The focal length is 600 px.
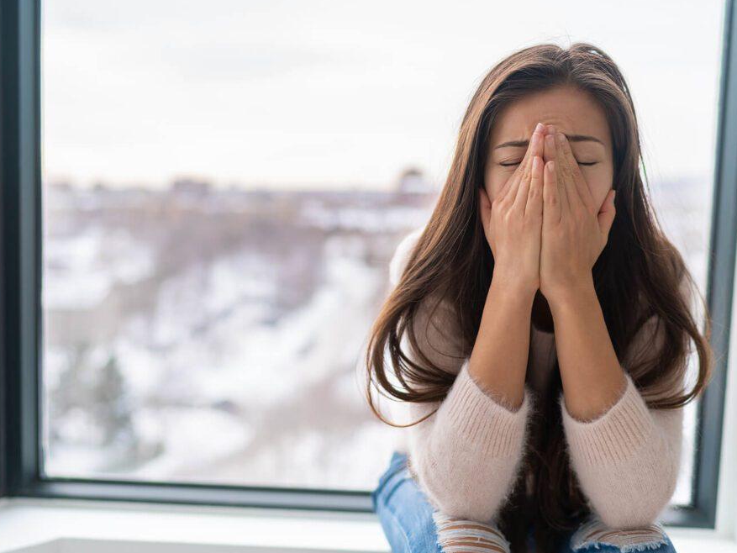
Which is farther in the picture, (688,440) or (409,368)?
(688,440)

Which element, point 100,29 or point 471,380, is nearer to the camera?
point 471,380

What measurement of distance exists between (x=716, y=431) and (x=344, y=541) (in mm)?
786

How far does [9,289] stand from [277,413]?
638 millimetres

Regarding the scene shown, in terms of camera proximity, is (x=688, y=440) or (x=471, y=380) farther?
(x=688, y=440)

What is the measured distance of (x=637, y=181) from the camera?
94 cm

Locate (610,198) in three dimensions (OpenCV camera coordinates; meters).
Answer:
(0.35, -0.11, 0.90)

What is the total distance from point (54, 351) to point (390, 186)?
842 millimetres

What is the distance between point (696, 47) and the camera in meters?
1.25

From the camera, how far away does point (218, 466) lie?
1.42 m

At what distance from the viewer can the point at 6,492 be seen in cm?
128

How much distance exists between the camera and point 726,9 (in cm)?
123

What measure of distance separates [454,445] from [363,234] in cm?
63

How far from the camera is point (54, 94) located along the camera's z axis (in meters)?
1.28

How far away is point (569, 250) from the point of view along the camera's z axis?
86 centimetres

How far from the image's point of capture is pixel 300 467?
1.41 m

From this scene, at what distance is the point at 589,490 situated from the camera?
0.87m

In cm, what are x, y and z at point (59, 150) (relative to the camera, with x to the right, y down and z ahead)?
(-68, -27, 130)

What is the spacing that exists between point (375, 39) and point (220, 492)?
1046 millimetres

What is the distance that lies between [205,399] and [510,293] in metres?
0.84

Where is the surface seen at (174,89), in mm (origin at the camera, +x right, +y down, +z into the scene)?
(-424, -408, 1305)
